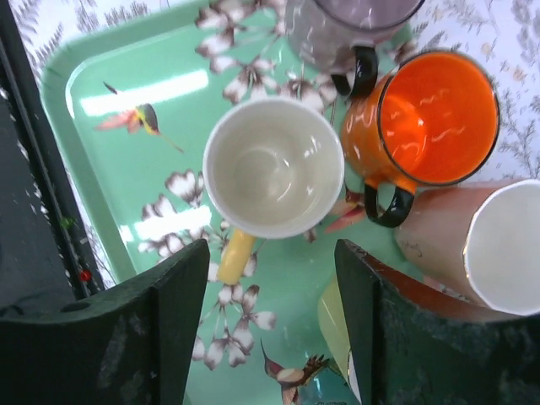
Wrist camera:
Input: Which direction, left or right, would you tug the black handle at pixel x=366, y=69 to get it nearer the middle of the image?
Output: Left
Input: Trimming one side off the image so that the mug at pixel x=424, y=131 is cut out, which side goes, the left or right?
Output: Right
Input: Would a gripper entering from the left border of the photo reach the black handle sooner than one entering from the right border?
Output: No
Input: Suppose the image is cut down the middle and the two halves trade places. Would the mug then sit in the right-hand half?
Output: No
